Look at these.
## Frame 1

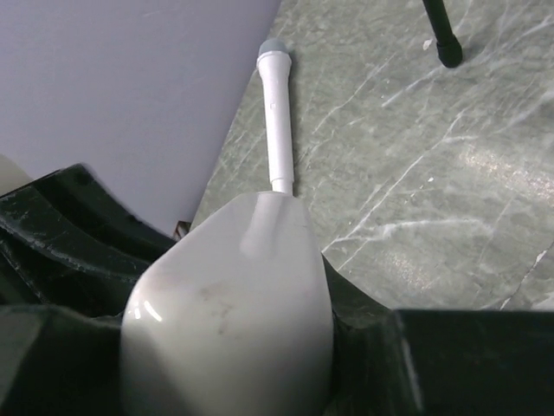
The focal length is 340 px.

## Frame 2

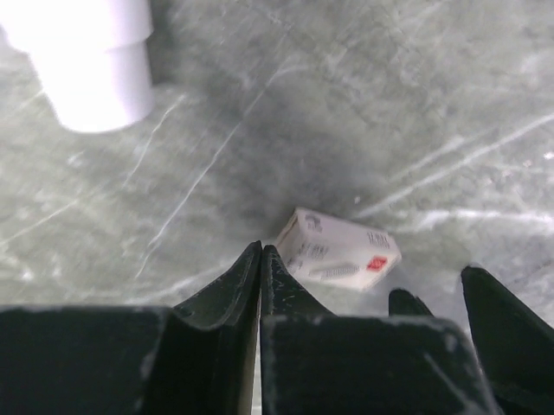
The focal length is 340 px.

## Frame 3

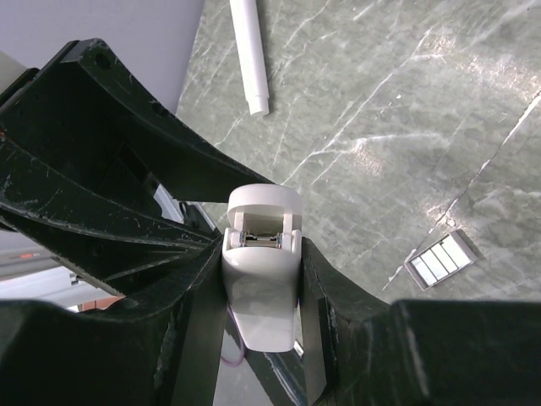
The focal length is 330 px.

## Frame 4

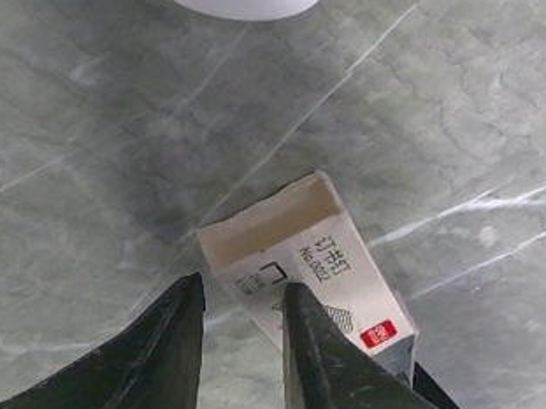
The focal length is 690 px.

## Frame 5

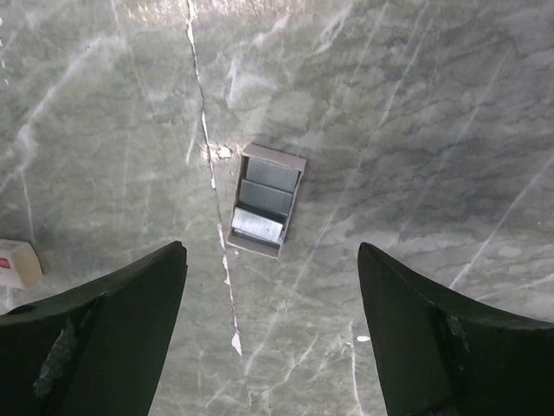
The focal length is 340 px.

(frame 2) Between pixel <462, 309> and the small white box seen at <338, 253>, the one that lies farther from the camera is pixel <462, 309>.
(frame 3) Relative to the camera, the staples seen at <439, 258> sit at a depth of 297 mm.
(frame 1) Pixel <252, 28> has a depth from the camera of 594 mm.
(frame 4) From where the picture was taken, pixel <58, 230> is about 140 mm away.
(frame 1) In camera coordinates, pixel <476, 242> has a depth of 259 mm.
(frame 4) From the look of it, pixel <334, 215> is 146 mm from the camera.
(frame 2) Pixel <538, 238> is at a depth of 203 mm.
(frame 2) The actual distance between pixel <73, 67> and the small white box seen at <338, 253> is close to 118 mm.
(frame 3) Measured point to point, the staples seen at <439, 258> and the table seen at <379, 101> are 162 mm apart.
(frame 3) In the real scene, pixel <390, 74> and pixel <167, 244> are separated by 279 mm, point to point.
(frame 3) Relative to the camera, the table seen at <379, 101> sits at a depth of 334 mm.
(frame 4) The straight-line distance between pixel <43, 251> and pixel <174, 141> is 38 mm.
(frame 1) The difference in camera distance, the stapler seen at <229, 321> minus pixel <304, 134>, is -389 mm.
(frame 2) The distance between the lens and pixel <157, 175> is 130 mm.
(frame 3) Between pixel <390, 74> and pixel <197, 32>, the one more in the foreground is pixel <390, 74>.
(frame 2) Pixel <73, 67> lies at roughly 75 mm from the camera.
